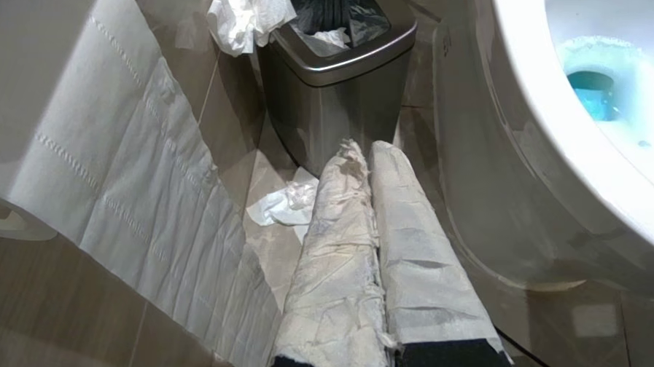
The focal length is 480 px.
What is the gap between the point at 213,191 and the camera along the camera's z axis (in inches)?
11.68

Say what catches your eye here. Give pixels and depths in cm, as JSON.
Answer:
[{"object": "steel bin", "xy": [331, 64], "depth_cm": 58.2}]

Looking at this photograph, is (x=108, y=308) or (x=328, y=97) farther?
(x=328, y=97)

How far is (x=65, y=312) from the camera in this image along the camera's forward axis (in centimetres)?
32.6

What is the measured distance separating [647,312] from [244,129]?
680 mm

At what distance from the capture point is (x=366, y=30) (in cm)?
69.9

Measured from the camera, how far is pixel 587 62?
0.617 meters

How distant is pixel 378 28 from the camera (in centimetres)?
66.4

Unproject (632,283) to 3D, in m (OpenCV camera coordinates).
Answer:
(0.260, 0.085, 0.401)

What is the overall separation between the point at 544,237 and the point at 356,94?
297mm

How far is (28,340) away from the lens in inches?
11.45

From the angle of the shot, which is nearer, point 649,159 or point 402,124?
point 649,159

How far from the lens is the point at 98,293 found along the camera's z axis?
367 mm

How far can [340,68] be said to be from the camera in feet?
1.916

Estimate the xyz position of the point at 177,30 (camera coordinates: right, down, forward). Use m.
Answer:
(-0.151, -0.155, 0.474)

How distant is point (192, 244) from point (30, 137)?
0.138 m

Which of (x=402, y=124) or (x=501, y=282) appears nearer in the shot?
(x=501, y=282)

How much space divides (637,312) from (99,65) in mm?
802
